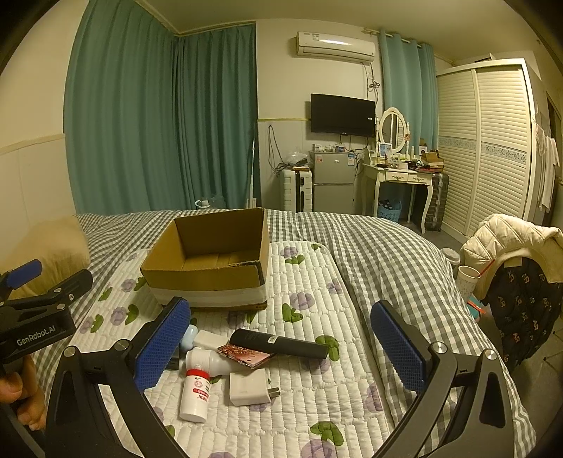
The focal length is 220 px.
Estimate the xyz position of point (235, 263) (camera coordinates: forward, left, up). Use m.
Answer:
(0.490, 0.105, -0.062)

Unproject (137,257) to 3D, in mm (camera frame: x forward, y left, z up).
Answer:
(501, 394, -57)

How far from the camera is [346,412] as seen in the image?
19.7 centimetres

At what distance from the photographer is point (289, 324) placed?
0.340m

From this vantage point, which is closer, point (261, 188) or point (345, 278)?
point (345, 278)

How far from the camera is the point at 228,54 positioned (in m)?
1.753

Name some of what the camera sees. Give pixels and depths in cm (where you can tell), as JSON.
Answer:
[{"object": "checked bedspread", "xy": [387, 253], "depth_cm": 42.1}, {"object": "white plug adapter", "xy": [247, 389], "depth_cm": 23.1}, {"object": "black cylinder", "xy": [281, 344], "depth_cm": 28.5}, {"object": "cream jacket", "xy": [510, 243]}, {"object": "red band", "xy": [195, 391]}, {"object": "pink patterned flat case", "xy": [246, 354], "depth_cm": 26.9}]

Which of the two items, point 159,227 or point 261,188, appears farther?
point 261,188

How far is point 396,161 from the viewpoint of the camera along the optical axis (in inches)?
76.91

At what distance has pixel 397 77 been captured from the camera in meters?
1.751

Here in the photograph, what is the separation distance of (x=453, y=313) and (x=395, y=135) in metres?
2.429

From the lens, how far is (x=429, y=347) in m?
0.061

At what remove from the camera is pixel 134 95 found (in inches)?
45.50

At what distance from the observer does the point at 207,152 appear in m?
2.256

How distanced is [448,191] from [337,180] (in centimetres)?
143.1

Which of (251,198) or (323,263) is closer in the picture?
(323,263)

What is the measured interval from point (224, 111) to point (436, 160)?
2395 mm

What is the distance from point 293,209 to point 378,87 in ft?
5.841
